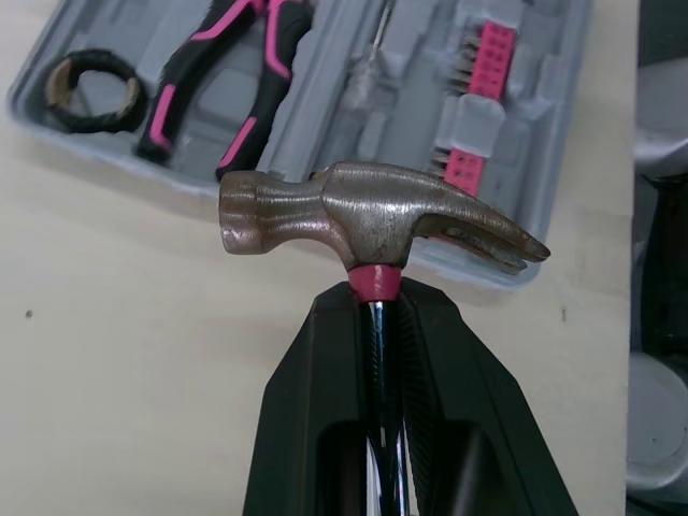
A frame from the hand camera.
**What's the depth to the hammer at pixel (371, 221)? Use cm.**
Approximately 9.2 cm.

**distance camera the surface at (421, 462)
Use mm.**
I'd estimate 69 mm.

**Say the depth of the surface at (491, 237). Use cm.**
Maybe 9.2 cm.

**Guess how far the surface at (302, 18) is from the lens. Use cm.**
I'd estimate 21.1 cm.

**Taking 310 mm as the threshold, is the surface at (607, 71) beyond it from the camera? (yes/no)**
No.

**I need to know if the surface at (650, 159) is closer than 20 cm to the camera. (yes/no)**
No.

